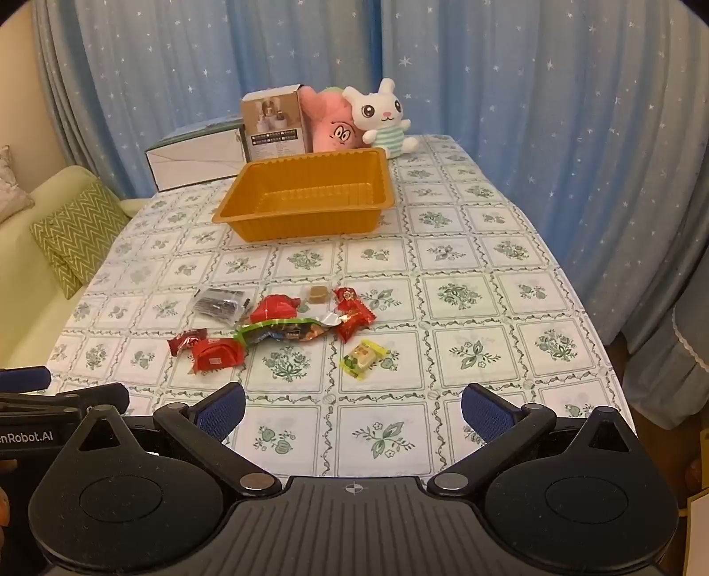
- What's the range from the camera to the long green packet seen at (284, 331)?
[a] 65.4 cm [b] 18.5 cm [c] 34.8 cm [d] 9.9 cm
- c
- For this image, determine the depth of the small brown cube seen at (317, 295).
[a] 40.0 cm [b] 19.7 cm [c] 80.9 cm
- a
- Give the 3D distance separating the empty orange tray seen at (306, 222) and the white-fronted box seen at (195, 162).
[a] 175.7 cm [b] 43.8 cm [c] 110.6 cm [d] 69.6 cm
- b
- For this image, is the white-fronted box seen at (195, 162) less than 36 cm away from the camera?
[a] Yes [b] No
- b
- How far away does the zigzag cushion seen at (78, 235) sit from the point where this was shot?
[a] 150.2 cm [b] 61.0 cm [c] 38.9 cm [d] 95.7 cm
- d
